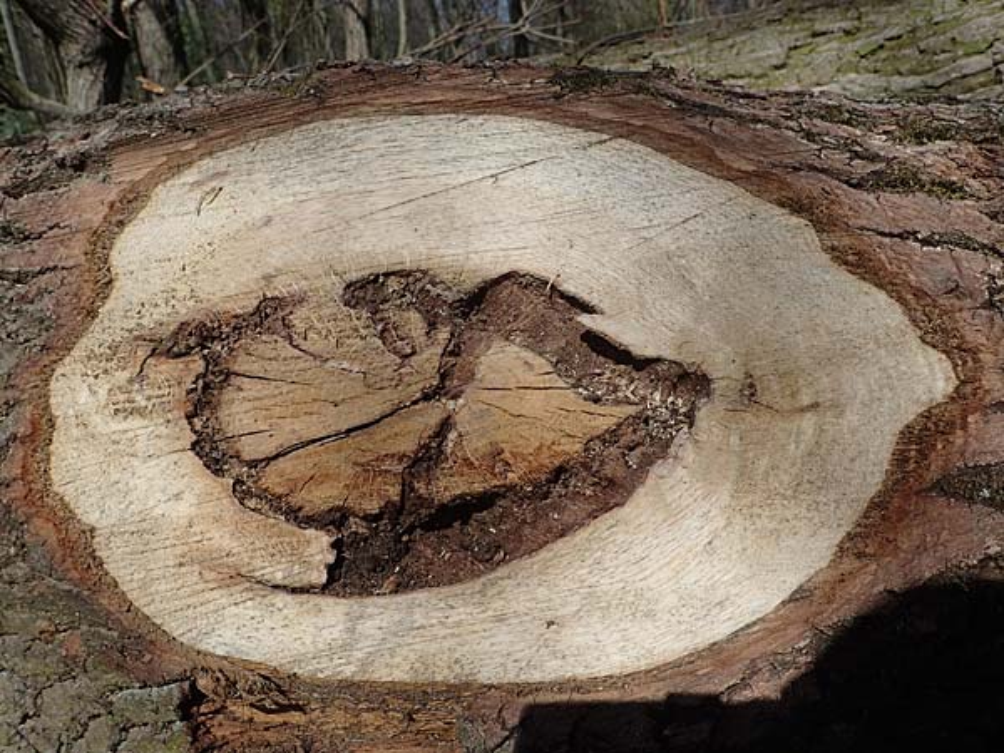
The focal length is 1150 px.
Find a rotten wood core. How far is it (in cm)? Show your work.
Pixel: (427, 422)
Edge pixels: (191, 412), (688, 427)
Span in pixels = √((688 - 191)² + (427 - 412)²) = 497 px
Real span ≈ 22.0 cm
Depth = focal length · real span / span in pixels = 1150 · 22.0 / 497 = 50.9 cm
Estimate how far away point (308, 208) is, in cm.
50.4
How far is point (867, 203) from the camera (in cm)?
50.5
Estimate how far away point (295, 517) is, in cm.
51.5
